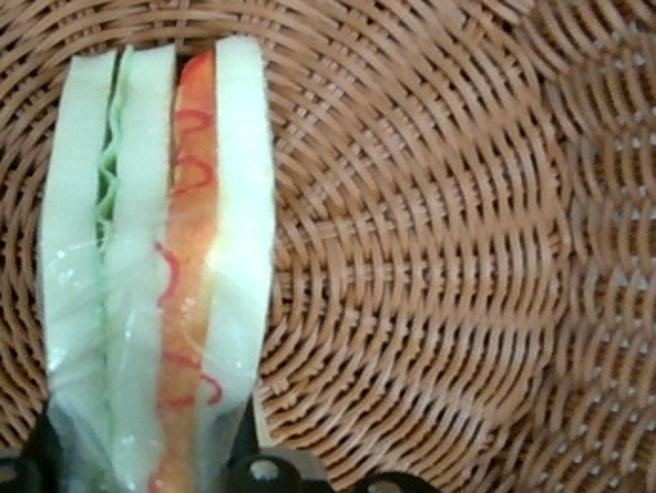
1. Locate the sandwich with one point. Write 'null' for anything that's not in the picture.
156,298
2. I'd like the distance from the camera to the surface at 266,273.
5.8 in.
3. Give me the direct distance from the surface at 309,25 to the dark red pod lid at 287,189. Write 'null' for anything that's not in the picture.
null
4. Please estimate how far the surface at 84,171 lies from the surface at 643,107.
5.2 in.
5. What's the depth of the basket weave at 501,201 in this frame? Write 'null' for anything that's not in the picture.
8.4 in.
